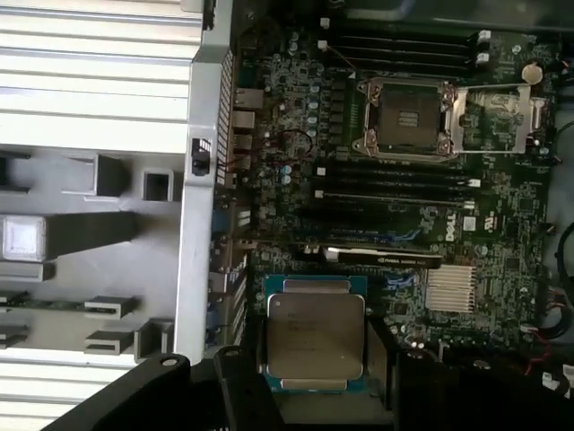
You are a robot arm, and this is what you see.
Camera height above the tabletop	0.36 meters
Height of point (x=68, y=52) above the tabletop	0.00 meters
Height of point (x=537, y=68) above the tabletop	0.02 meters
